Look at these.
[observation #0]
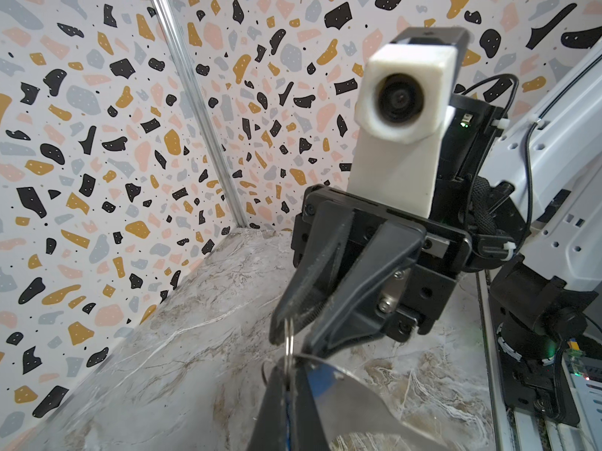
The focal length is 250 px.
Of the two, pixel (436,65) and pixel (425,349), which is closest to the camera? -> pixel (436,65)
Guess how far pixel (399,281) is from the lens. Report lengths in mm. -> approx. 139 millimetres
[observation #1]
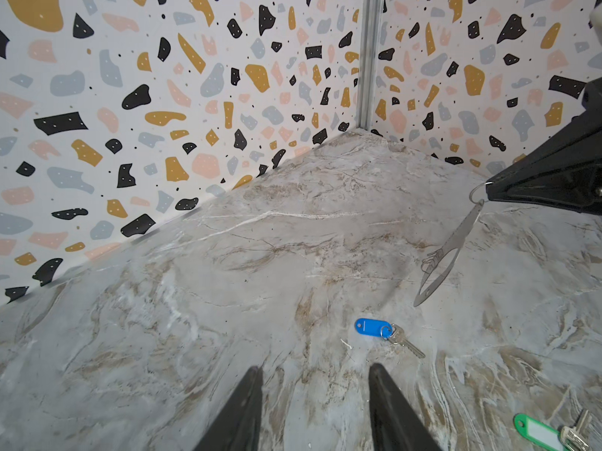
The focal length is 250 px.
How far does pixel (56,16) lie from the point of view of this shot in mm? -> approx. 354 millimetres
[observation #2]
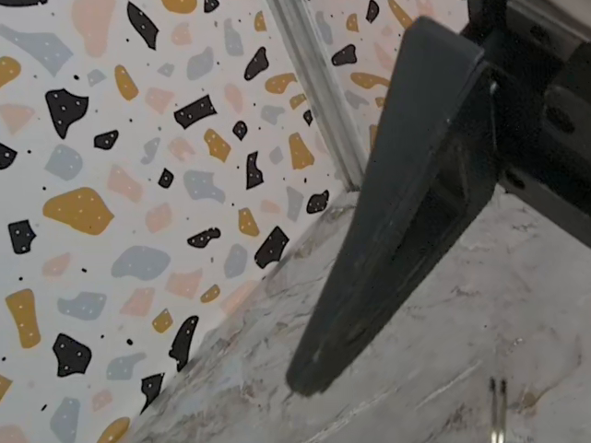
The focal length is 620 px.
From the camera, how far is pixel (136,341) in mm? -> approx. 741 millimetres
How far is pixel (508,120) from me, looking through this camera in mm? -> approx. 156 millimetres
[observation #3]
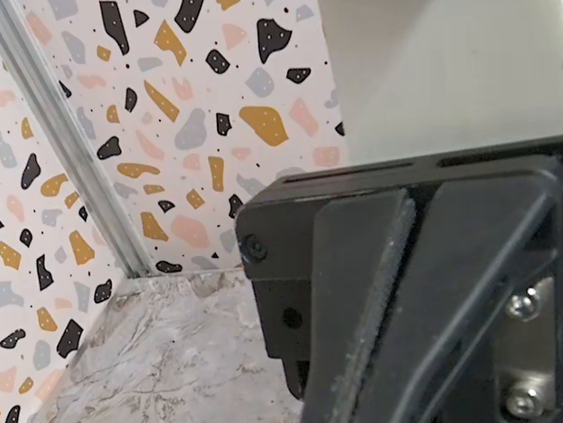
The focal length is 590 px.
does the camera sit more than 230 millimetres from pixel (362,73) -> no
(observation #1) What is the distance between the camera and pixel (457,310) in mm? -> approx. 341 millimetres
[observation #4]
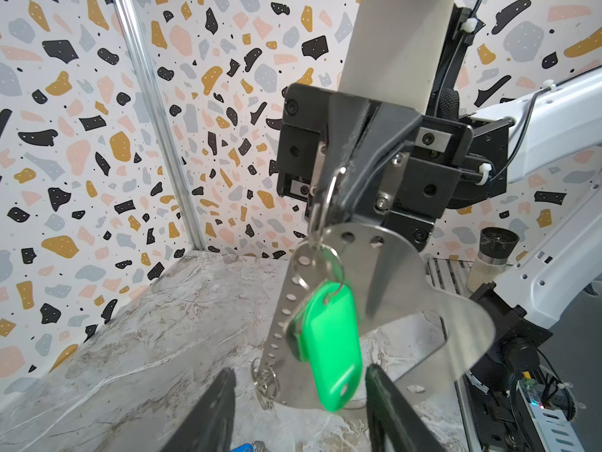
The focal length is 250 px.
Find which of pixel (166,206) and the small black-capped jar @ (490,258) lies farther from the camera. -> pixel (166,206)
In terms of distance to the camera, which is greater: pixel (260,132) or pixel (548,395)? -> pixel (260,132)
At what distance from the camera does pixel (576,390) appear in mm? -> approx. 373 millimetres
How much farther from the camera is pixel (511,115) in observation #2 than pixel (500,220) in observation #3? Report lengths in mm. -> 34 millimetres
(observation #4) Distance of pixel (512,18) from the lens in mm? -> approx. 465 millimetres
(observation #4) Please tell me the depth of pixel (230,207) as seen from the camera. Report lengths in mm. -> approx. 792 millimetres
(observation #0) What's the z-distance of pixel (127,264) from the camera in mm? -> approx. 607 millimetres
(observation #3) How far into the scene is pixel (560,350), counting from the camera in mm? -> approx. 131 millimetres
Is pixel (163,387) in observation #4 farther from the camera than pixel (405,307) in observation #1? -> yes
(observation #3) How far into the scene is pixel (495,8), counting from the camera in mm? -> approx. 135 millimetres
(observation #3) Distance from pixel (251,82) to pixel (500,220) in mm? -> approx. 627 millimetres
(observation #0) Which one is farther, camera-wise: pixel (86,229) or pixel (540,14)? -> pixel (86,229)
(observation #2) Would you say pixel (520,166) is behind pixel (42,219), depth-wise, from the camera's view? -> no
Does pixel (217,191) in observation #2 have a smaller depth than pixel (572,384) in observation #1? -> no
